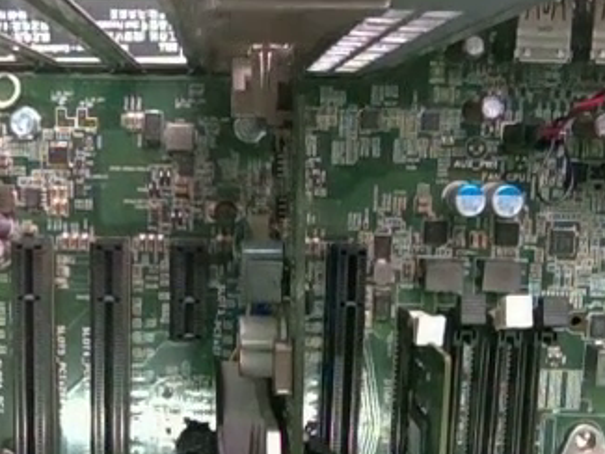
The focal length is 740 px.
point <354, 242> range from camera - 19.3 cm
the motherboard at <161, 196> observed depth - 18.9 cm
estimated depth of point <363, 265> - 19.2 cm
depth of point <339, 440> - 19.7 cm
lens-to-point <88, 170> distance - 18.6 cm
